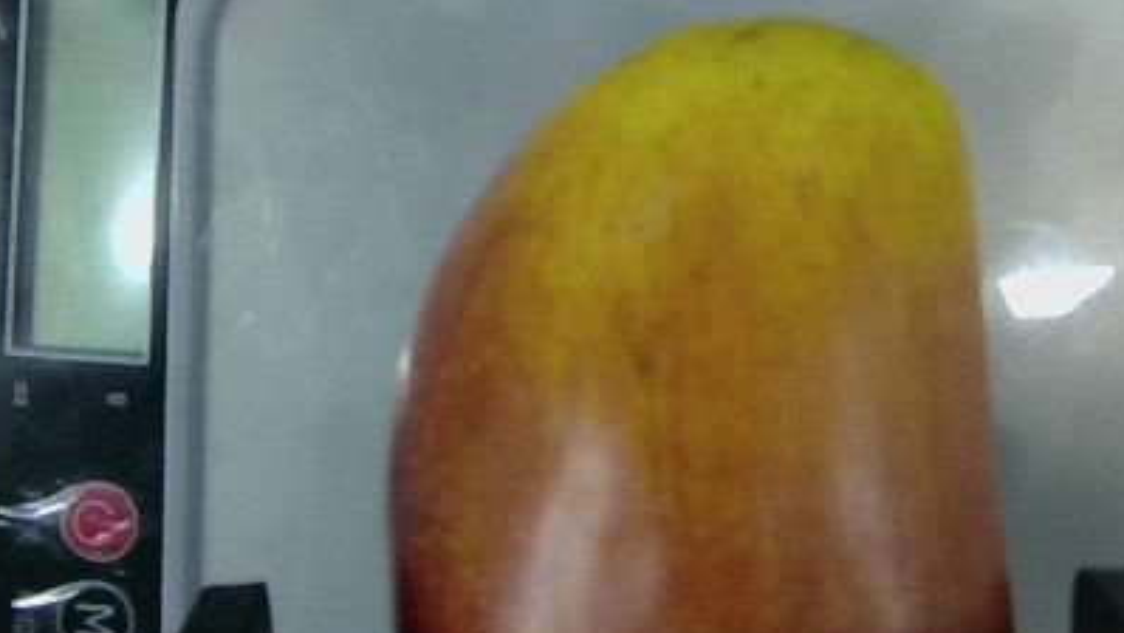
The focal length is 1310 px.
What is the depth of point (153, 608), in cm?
18.6
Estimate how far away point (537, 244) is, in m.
0.128
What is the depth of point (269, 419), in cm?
17.3
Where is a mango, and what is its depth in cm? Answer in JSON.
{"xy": [713, 411], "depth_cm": 12.0}
